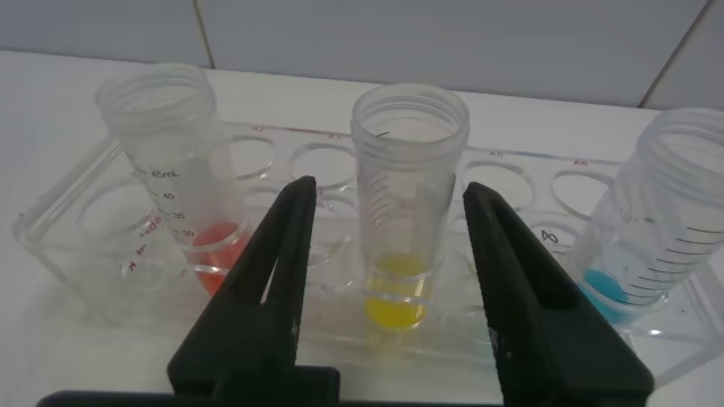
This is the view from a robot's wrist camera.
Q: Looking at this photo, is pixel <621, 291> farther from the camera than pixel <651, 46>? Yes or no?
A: No.
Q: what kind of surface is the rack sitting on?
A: a plain white surface
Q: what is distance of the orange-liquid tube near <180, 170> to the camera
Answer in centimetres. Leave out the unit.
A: 10.8
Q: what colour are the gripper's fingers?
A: black
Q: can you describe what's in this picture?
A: a black gripper is reaching toward a clear rack holding three open plastic tubes with red, yellow and blue contents.
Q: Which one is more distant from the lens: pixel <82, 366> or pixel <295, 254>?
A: pixel <82, 366>
